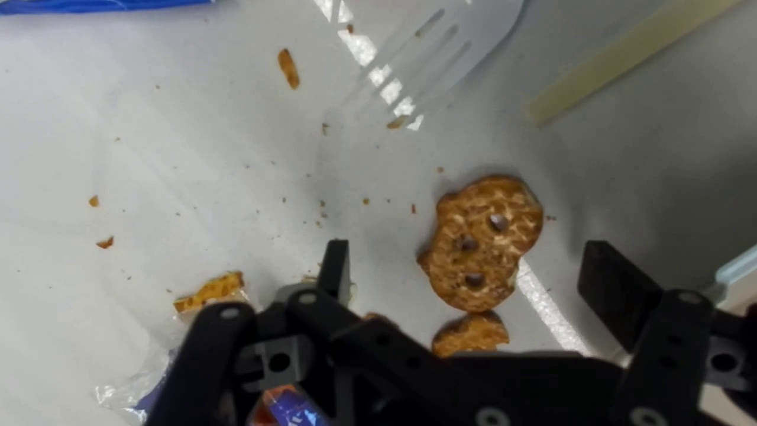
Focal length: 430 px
Tip to tip, the brown pretzel crisp measures about 6 cm.
The brown pretzel crisp has a width of 4 cm.
The distance between the lens and the pale utensil handle is 14 cm.
The camera's distance to the brown pretzel crisp comes out to 17 cm.
